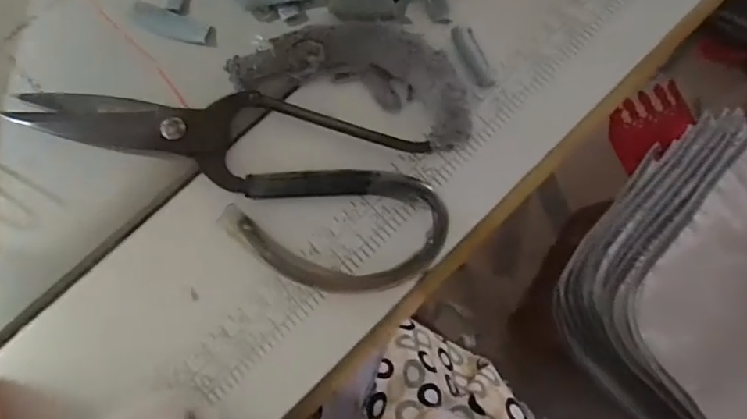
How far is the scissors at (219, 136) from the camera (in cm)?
23.3
